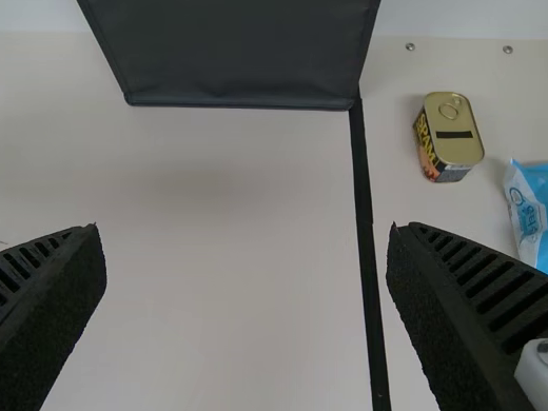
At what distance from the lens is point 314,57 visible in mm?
469

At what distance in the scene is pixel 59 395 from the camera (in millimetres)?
393

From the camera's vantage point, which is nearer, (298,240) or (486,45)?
(298,240)

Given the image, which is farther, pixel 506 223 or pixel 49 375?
pixel 506 223

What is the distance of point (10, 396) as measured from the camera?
71 millimetres

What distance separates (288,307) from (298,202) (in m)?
0.122

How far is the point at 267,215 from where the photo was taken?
476 mm

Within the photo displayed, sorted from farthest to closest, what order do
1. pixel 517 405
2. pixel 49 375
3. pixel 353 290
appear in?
pixel 353 290 → pixel 49 375 → pixel 517 405

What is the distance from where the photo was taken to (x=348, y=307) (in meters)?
0.432

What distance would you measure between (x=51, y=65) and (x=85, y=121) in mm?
116

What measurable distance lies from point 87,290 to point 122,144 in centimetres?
44.7

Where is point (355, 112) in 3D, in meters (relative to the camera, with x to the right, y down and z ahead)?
(0.107, -0.122, 0.542)

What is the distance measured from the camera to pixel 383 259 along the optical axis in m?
0.455

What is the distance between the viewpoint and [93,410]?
388 millimetres

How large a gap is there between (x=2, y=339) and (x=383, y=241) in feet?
1.405

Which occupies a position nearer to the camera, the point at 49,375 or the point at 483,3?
the point at 49,375

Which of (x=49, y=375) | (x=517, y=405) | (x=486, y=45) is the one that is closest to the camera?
(x=517, y=405)

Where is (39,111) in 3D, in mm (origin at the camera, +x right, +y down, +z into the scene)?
(-306, -123, 538)

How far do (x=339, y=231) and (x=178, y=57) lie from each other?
0.888 feet

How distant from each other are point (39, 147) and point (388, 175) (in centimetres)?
43.2

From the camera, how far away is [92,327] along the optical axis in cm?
42.1

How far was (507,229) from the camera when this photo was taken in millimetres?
472

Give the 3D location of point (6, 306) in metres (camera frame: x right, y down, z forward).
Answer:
(-0.051, 0.019, 0.078)
